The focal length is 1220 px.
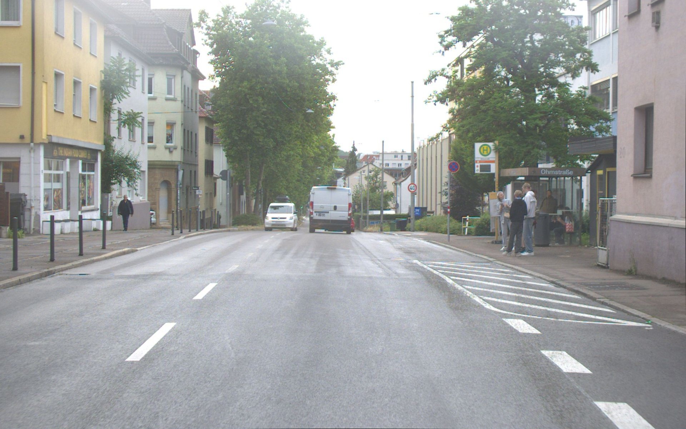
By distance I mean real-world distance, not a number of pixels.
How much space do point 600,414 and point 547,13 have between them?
123 ft

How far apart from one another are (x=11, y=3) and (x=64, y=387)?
1424 inches

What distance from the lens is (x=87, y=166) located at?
50.0 meters

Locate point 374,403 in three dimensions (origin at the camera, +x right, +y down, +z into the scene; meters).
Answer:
(0.25, 1.41, 8.97)

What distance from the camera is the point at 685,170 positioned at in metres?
21.2

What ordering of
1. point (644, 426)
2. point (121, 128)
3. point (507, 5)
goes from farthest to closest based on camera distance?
point (121, 128), point (507, 5), point (644, 426)

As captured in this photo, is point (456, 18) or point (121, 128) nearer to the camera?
point (456, 18)

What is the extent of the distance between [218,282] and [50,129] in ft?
81.4

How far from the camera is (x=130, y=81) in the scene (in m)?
54.3

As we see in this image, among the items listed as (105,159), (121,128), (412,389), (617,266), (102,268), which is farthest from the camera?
(121,128)

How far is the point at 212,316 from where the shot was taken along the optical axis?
14.5 meters

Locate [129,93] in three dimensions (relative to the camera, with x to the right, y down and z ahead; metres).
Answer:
(-9.39, -5.19, 54.58)

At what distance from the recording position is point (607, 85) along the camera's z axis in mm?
54174

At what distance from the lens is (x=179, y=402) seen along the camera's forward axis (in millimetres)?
8741

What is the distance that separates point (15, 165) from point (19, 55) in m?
3.85

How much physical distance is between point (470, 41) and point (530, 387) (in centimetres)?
3637

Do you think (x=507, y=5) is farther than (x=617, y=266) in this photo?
Yes

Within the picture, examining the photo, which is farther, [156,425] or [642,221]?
[642,221]

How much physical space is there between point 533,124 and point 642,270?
73.4 feet

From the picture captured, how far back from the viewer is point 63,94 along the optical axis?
4430cm

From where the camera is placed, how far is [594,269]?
27.0 meters

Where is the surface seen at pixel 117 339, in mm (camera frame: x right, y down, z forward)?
(-2262, 1295, 12393)

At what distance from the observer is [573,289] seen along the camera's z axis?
2120 centimetres
